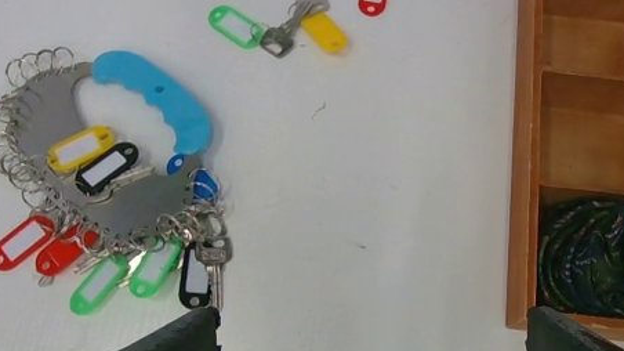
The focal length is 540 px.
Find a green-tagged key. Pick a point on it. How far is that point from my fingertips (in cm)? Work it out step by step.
Where the fingertips would meet: pixel (373, 317), depth ≈ 14.9 cm
Green-tagged key: pixel (148, 278), depth ≈ 35.9 cm
Forward = object depth - fingertip depth = 35.9 - 14.9 = 21.0 cm
Right of the fingertips ≈ -15.3 cm
Down from the fingertips ≈ -0.2 cm
Straight-line distance = √(forward² + right² + down²) = √(21.0² + (-15.3)² + (-0.2)²) = 26.0 cm
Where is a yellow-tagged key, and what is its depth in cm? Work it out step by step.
Pixel: (83, 147)
Opposite edges: (49, 165), (112, 133)
Size in pixels = √((112 - 49)² + (165 - 133)²) = 71 px
Physical size ≈ 4.8 cm
Depth = focal length · physical size / size in pixels = 540 · 4.8 / 71 = 36.5 cm
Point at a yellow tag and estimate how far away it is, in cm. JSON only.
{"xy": [329, 36], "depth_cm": 41.2}
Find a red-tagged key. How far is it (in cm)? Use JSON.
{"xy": [35, 232], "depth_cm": 37.3}
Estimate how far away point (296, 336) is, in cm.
36.4
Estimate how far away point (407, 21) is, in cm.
42.6
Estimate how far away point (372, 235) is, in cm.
38.3
